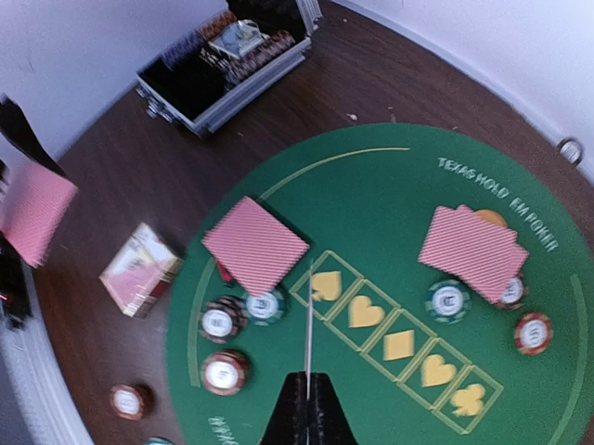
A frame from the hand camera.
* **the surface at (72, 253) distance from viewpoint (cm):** 38.0
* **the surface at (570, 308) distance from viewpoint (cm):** 23.5
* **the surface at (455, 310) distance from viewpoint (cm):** 25.6
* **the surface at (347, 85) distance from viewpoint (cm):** 38.5
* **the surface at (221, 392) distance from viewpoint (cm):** 26.1
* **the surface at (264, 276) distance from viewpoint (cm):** 30.1
